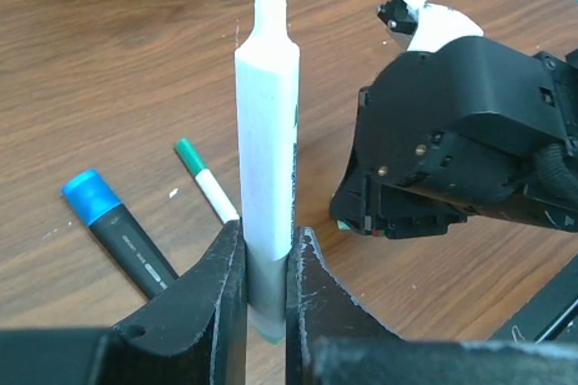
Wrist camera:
<question>If the blue cap at (88, 193) were shoved to the right across the picture, would it head toward the middle or the edge?</question>
<answer>the middle</answer>
<question>In the camera's image, would moving the green cap at (185, 150) straight to the left head it toward the blue cap at (88, 193)?</question>
<answer>yes</answer>
